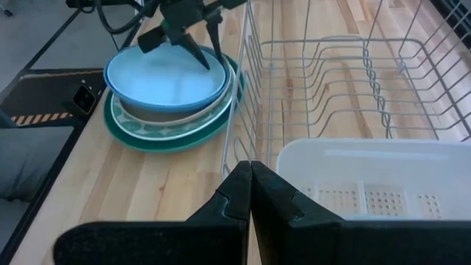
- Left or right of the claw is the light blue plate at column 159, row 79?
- Looks like left.
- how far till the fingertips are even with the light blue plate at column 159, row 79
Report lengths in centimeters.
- Around 32.6 centimeters forward.
